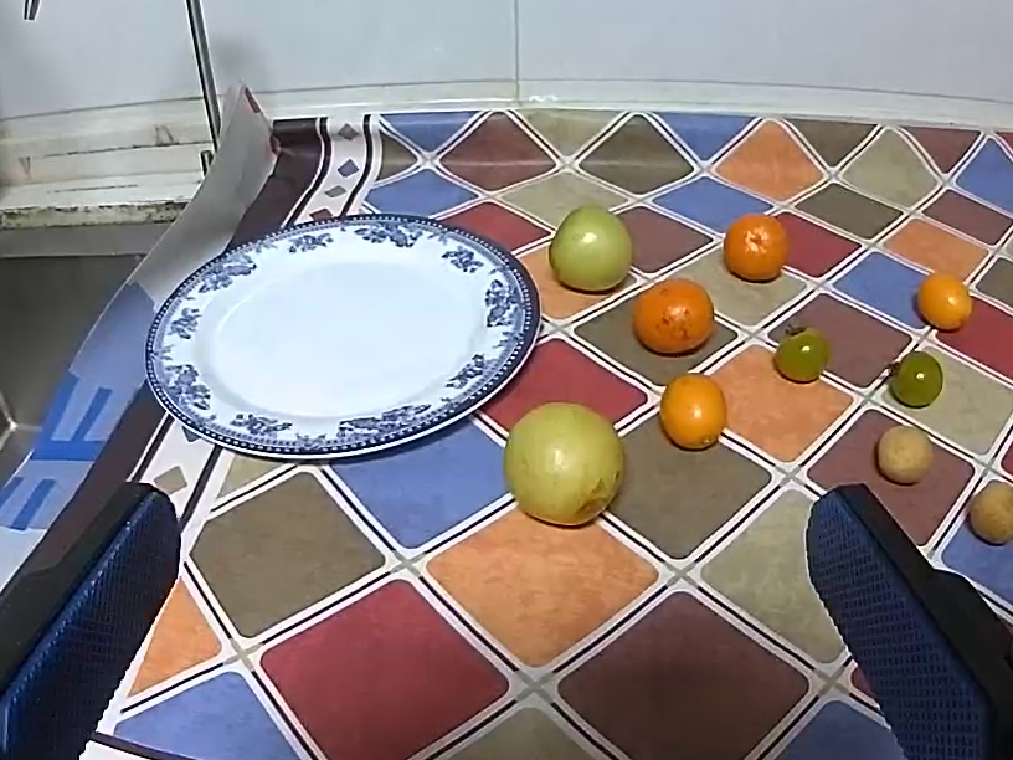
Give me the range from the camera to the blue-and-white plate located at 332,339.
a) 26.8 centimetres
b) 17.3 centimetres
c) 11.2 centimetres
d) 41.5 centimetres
d) 41.5 centimetres
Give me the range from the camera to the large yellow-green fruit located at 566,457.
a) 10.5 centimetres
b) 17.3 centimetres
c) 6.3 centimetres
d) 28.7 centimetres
d) 28.7 centimetres
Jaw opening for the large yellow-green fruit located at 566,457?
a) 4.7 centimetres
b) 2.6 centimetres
a) 4.7 centimetres
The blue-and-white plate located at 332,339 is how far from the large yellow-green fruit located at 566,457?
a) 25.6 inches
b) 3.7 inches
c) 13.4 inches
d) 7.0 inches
d) 7.0 inches
